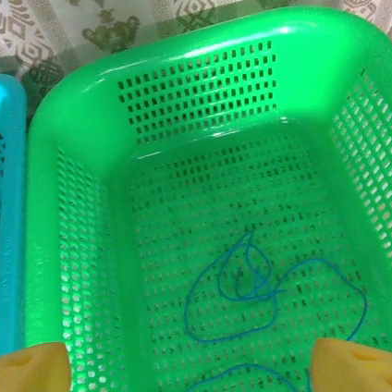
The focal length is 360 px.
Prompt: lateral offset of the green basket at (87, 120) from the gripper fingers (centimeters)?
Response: Best guess: 8.2 cm to the left.

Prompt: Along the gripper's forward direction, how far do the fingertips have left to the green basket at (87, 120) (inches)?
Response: Something like 9.4 in.

